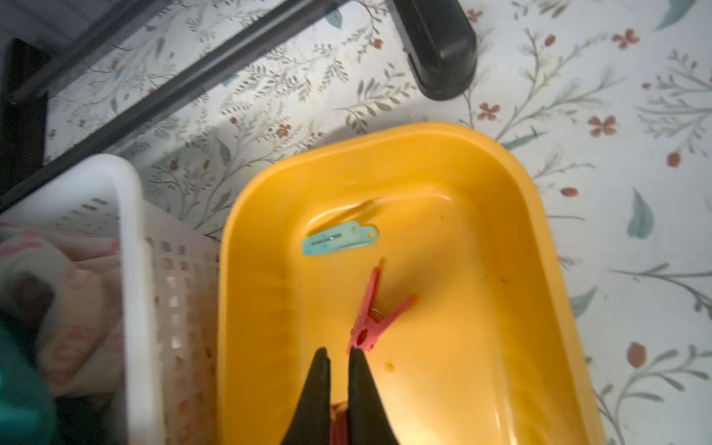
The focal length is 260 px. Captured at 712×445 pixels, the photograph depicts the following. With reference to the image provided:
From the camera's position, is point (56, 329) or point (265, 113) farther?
point (265, 113)

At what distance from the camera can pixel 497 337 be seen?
0.518 feet

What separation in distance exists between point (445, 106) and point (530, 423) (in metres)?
0.187

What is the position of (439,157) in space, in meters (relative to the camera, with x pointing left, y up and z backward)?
(-0.047, 0.035, -0.148)

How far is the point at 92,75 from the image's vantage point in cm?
35.6

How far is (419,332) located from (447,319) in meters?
0.019

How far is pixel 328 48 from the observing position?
0.237 m

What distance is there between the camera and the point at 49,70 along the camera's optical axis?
0.336 meters

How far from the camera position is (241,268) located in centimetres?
16.3

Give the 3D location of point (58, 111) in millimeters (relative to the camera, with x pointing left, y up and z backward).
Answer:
(460, 160, -370)

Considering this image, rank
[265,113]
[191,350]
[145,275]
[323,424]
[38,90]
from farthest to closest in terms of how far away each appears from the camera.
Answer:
[38,90] → [265,113] → [191,350] → [145,275] → [323,424]

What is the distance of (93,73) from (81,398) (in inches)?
16.79

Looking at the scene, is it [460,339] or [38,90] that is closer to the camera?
[460,339]

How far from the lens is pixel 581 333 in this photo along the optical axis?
14.7 cm

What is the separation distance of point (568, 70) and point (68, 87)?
0.626 metres

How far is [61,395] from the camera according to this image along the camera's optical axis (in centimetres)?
14.4

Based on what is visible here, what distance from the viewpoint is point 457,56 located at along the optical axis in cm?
16.7

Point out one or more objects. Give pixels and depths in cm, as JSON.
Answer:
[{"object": "cream-and-pink jacket", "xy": [79, 278], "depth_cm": 14.6}, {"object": "yellow tray", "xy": [493, 213], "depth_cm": 14.8}, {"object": "red clothespin", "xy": [371, 317], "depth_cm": 18.2}]
